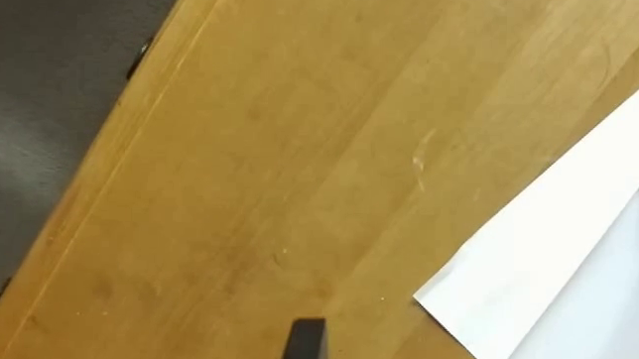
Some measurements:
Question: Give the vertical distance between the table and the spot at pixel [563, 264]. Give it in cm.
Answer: 0.0 centimetres

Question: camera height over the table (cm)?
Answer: 34.8 centimetres

